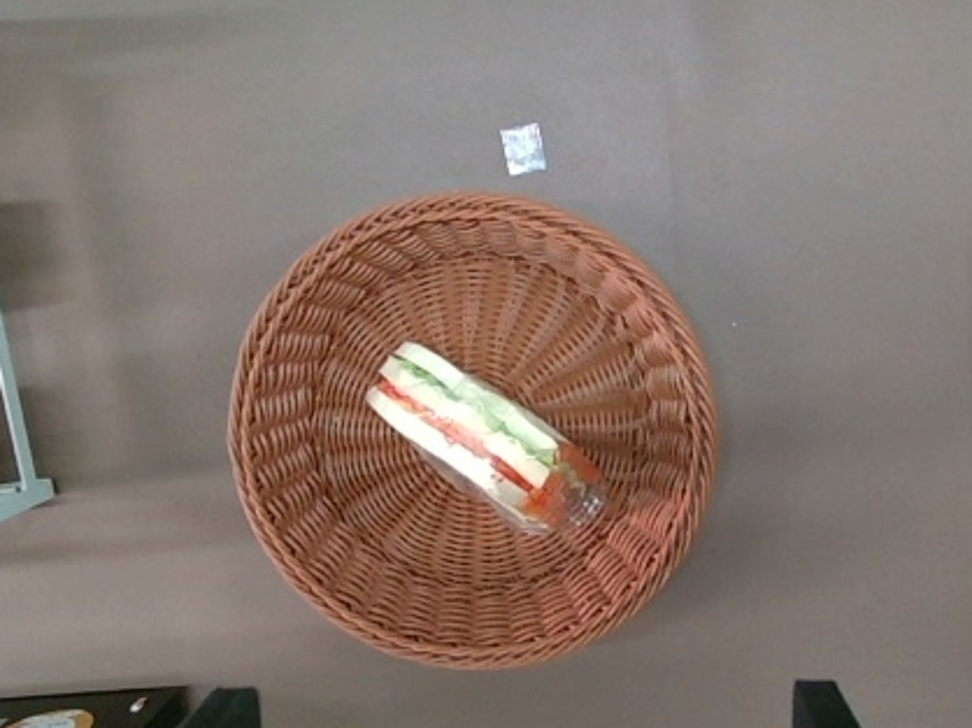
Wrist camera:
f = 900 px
Q: Counting everything to the gripper's right as seen by the camera, is the sandwich one of the things counted?
A: No
Q: To get rid of the part of the basket located at [305, 538] with a single half-width crop, which side should I cut away, left or right?
A: Left
Q: Coming at the sandwich from the side opposite the gripper: is that from the right or left in the image?
A: Left
Q: Is the basket located at [305, 538] closest to the right or left edge of the photo?
A: Left
